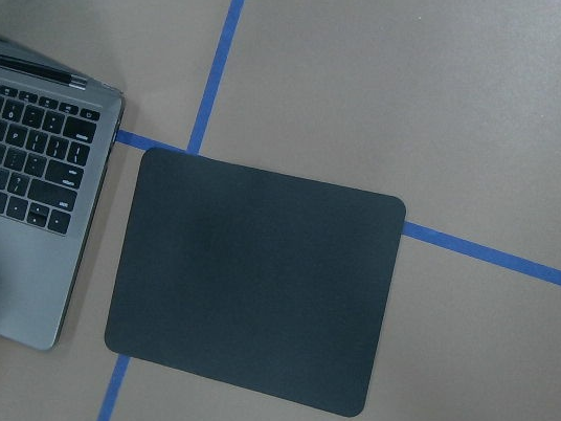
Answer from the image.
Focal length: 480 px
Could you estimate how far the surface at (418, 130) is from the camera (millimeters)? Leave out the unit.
352
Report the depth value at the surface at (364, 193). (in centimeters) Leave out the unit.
35.5
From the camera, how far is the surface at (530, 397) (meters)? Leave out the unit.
0.330
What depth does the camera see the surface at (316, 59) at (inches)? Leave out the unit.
14.4
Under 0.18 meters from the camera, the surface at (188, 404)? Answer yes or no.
no
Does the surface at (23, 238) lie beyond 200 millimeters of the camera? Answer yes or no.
yes
